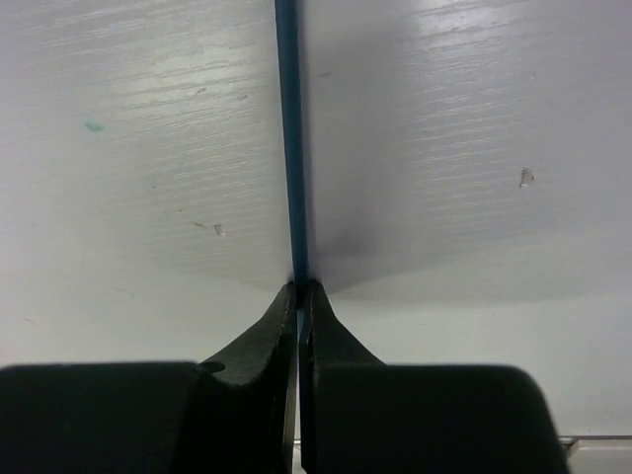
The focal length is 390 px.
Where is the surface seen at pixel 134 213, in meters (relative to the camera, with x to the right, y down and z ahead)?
(-0.061, -0.009, 0.128)

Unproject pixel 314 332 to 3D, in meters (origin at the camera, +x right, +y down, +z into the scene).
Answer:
(-0.001, 0.022, 0.095)

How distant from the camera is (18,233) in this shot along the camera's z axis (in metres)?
0.140

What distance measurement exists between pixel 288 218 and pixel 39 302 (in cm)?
13.3

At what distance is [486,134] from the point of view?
9.8 centimetres

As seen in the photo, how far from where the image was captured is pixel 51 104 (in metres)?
0.100

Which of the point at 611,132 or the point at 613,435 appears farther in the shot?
the point at 613,435

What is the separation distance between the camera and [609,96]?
89 mm

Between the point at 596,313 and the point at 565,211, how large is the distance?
0.212 feet

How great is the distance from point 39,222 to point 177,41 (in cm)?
9.0

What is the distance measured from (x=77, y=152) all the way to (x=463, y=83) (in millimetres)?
105

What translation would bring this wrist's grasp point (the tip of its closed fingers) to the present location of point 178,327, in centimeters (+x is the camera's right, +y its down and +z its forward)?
(-6.1, 2.2, 3.5)

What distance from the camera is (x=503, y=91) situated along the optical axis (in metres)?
0.090

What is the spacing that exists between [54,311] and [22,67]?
5.02 inches

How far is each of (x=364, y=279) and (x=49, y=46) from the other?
114mm

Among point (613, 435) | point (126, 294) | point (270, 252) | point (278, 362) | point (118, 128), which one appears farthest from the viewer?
point (613, 435)

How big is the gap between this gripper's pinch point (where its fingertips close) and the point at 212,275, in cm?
3.6

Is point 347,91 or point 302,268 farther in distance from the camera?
point 302,268

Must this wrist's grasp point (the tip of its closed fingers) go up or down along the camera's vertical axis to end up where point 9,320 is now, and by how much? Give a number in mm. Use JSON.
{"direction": "down", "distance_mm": 21}

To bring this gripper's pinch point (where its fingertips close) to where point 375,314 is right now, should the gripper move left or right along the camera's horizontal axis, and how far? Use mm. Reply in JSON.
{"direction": "right", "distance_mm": 29}

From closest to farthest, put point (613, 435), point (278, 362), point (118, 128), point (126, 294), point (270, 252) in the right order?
point (278, 362) < point (118, 128) < point (270, 252) < point (126, 294) < point (613, 435)

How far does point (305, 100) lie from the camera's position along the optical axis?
95 mm

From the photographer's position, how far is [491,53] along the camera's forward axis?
0.275 ft

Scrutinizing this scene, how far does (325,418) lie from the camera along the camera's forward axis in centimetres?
3.1

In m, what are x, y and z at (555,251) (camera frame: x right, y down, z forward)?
(0.079, 0.004, 0.129)

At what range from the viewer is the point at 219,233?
0.133m

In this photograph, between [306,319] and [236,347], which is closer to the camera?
[236,347]
